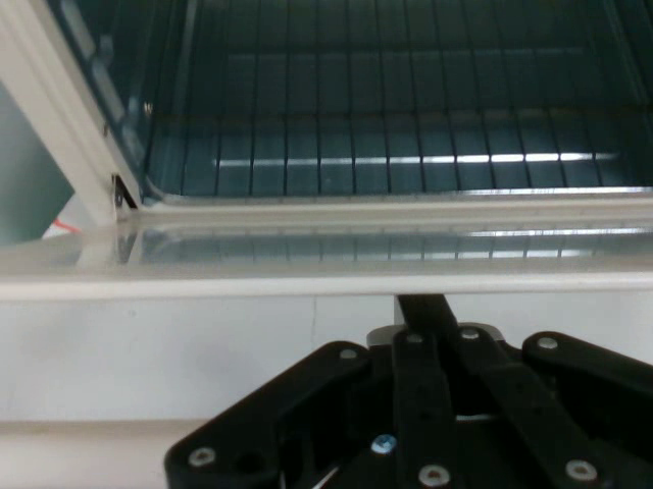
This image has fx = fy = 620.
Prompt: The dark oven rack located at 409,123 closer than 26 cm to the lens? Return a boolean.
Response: False

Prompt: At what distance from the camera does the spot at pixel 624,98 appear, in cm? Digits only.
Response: 49.2

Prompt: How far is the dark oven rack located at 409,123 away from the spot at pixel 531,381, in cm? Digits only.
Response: 38.3

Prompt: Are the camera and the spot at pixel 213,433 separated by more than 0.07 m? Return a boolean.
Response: True

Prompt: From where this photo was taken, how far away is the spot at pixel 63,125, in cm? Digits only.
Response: 30.4

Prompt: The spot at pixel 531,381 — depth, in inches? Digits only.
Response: 4.7

